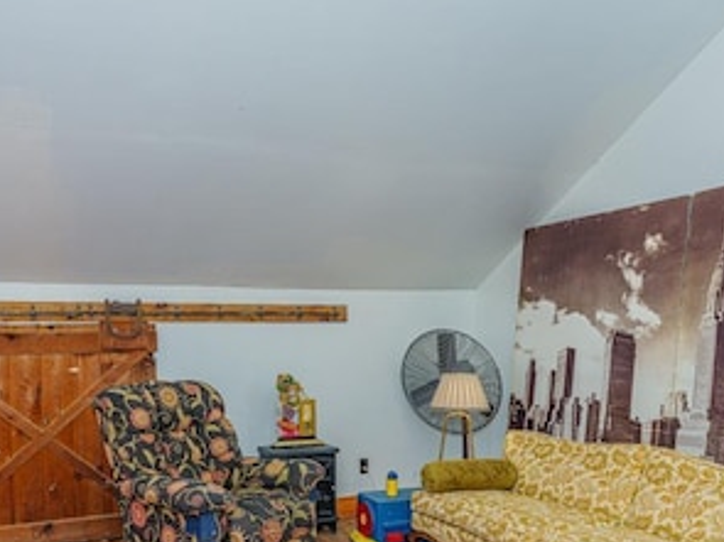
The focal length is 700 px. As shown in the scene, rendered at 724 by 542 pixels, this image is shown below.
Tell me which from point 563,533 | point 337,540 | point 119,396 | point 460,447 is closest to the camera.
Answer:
point 563,533

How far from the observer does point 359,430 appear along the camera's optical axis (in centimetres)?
554

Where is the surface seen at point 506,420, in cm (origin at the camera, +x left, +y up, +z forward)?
(-107, -115, 538)

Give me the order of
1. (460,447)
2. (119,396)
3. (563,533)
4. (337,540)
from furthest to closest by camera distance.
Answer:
1. (460,447)
2. (337,540)
3. (119,396)
4. (563,533)

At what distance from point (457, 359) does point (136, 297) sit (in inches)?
95.0

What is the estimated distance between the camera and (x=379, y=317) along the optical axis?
5.73 m

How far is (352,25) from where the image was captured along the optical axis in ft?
11.2

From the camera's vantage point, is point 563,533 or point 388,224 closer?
point 563,533

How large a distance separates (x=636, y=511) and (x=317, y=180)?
2.52 metres

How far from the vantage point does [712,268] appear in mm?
4080

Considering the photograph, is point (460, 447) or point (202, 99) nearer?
point (202, 99)

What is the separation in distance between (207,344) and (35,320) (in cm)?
122

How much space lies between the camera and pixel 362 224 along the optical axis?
4841mm

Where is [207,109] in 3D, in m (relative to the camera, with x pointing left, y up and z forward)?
(0.80, 0.81, 3.59)

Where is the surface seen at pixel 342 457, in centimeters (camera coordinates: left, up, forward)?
(17, -149, 544)

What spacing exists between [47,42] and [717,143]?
357 cm

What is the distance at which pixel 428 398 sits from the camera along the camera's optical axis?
17.2 feet

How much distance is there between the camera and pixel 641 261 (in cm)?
445

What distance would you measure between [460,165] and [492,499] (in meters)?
2.02

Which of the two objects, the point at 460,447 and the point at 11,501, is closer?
the point at 11,501

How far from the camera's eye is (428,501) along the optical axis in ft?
13.3

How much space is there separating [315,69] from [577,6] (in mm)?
1268

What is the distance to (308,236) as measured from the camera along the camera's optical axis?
4797 mm
